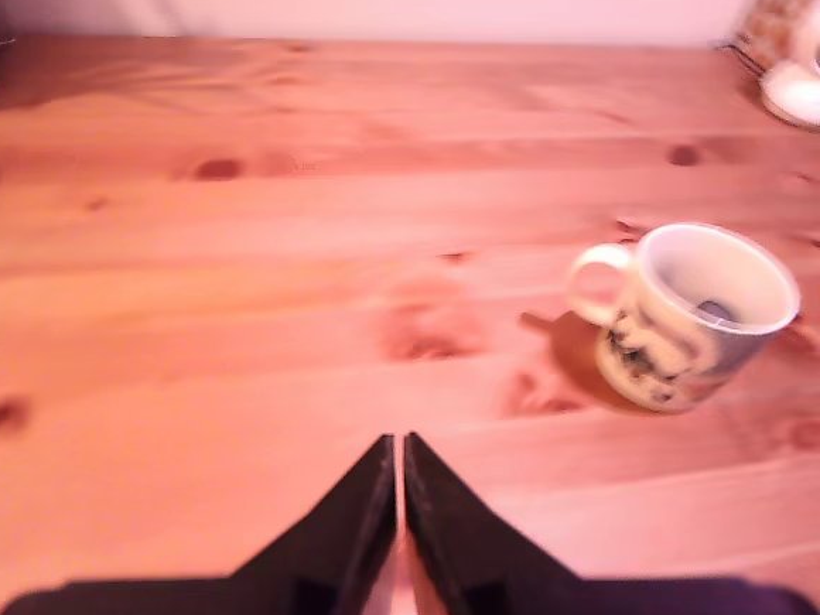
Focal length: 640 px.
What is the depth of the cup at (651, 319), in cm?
36.1
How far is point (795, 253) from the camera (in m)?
0.502
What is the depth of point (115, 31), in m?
0.607
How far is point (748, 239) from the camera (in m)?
0.506
